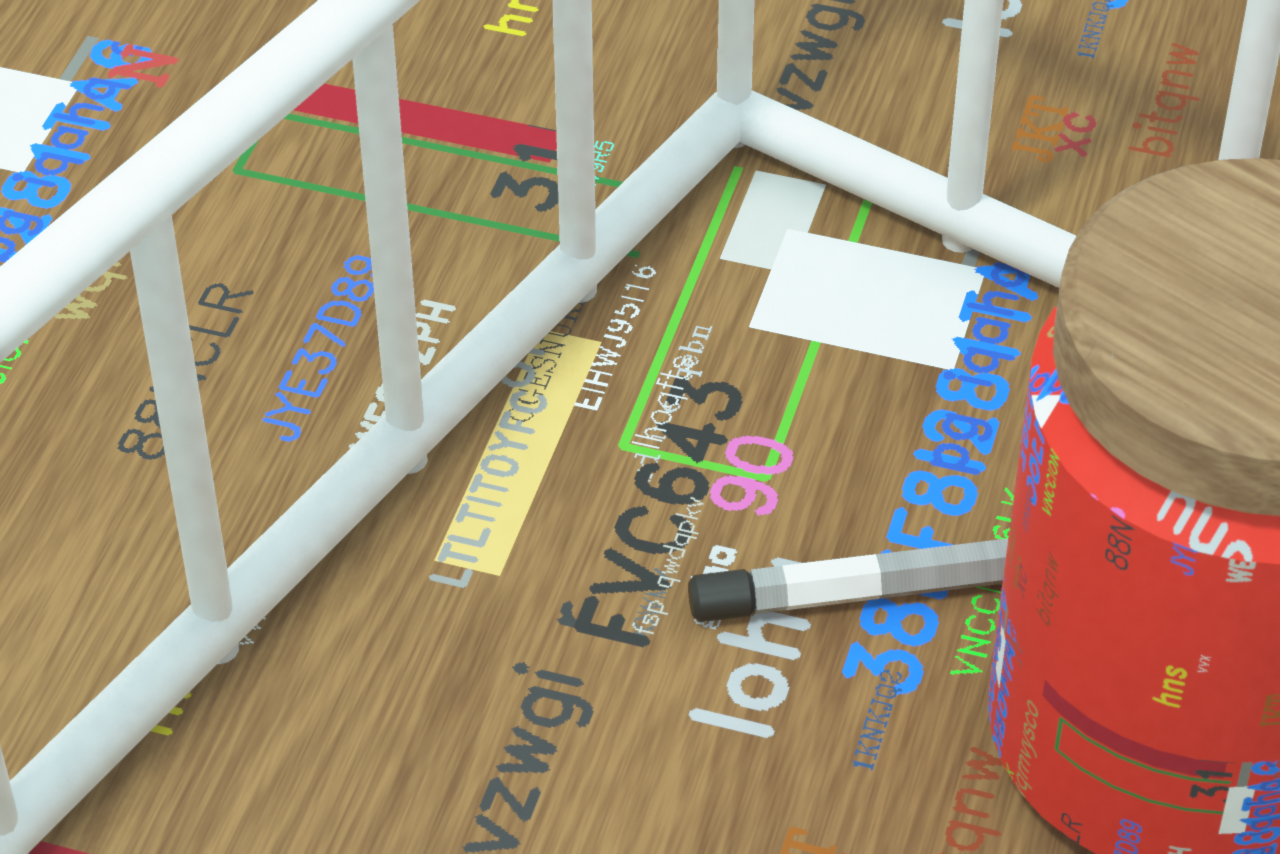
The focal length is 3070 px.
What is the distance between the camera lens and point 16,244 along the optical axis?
585mm

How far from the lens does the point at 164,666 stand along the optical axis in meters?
0.501

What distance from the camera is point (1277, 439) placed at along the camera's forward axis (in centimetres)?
41.1

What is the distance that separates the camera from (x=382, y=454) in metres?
0.533

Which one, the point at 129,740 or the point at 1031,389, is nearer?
the point at 1031,389

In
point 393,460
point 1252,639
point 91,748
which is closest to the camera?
point 1252,639

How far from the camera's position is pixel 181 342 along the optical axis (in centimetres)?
46.1

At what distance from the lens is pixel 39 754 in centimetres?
49.0

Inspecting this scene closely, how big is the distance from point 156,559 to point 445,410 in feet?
0.186

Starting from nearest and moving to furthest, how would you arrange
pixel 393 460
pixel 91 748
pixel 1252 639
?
pixel 1252 639 → pixel 91 748 → pixel 393 460

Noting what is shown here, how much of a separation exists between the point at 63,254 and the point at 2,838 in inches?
4.10

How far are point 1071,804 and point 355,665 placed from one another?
0.122 m

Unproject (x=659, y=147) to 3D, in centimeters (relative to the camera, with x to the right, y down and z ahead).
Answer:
(0.4, -5.4, 58.9)

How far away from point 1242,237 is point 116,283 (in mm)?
232

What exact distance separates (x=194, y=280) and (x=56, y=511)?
0.061 metres

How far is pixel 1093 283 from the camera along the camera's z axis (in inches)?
16.97

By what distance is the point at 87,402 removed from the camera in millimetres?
557

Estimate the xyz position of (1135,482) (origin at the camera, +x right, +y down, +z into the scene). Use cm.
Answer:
(6.9, 0.8, 42.8)

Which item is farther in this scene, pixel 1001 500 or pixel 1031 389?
pixel 1001 500

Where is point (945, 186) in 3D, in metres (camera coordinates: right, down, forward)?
(0.057, -0.045, 0.578)

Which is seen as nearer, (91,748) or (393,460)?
(91,748)

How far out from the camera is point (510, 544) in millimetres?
534

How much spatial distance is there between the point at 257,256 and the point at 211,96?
0.136 m
